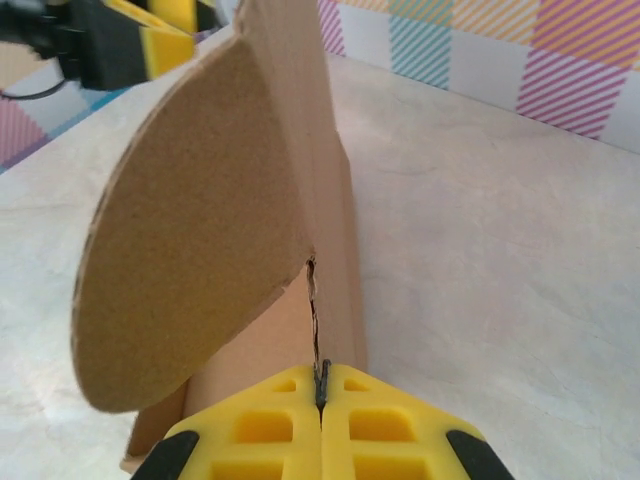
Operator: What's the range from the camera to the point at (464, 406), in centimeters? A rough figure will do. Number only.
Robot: 28
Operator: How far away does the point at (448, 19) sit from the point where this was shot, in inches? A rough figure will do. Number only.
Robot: 17
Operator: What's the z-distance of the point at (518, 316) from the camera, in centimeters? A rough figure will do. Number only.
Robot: 31
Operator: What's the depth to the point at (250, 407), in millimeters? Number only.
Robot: 70
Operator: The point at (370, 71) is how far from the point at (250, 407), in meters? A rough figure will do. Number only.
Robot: 0.55
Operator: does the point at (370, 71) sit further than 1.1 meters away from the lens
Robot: no
